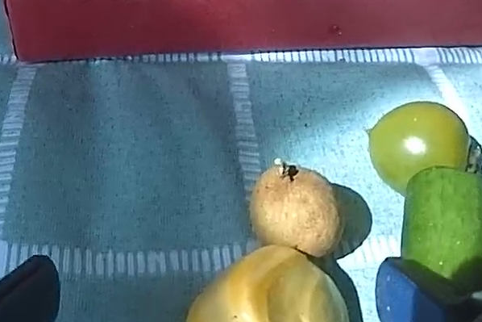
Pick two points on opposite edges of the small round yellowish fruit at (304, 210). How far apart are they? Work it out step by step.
Real span: about 2.8 cm
Opposite edges: (252, 196), (341, 221)
Apparent span = sqrt((341 - 252)^2 + (221 - 196)^2) = 92 px
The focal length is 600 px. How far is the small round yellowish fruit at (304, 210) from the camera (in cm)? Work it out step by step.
Distance from the camera = focal length * real span / apparent span = 600 * 2.8 / 92 = 18.3 cm
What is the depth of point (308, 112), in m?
0.24
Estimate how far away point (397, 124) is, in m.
0.20
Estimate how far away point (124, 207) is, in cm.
19.7
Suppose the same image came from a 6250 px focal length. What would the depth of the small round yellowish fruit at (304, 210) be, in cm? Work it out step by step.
Distance from the camera = focal length * real span / apparent span = 6250 * 2.8 / 92 = 190.2 cm
